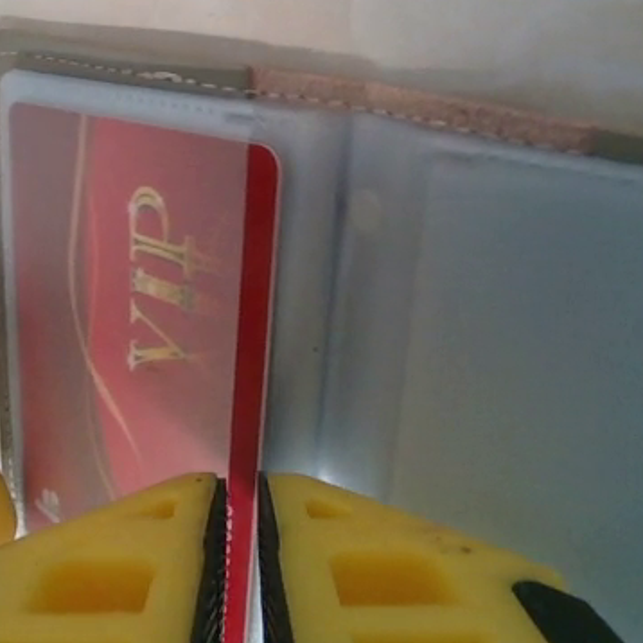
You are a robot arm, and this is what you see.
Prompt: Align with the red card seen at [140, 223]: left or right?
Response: Left

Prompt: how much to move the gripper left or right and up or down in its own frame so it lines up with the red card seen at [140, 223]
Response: 1.5 cm left, 2.9 cm up

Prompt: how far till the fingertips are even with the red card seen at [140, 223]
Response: 2.7 cm

